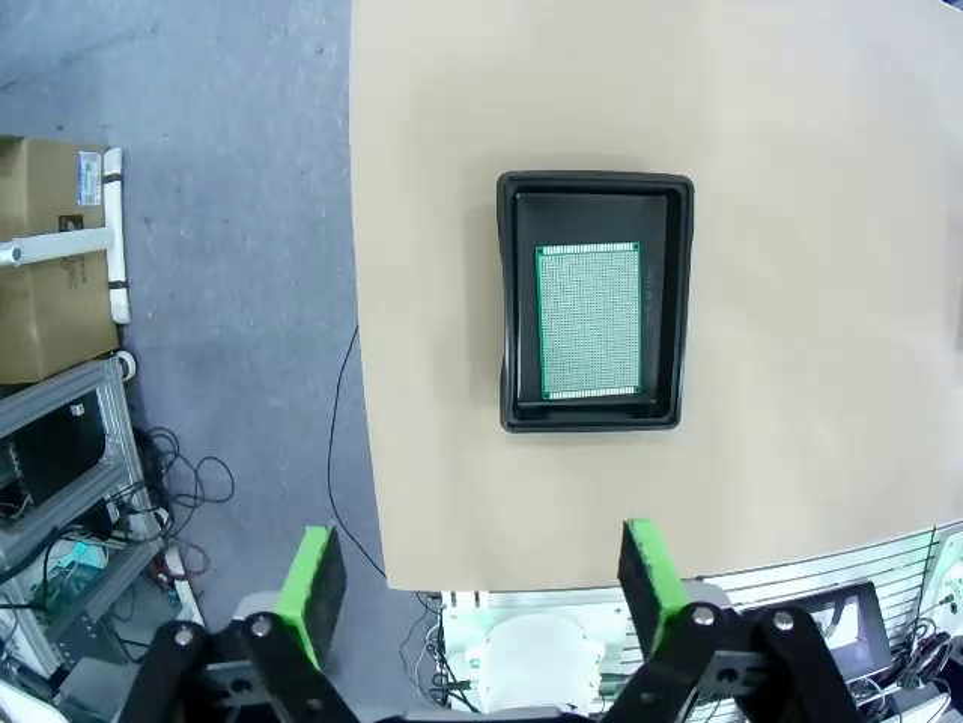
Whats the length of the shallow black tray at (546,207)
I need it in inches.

about 7.4 in

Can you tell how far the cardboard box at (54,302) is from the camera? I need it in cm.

about 102.6 cm

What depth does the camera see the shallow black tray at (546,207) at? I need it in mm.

about 384 mm

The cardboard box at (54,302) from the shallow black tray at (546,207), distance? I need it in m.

about 1.268 m

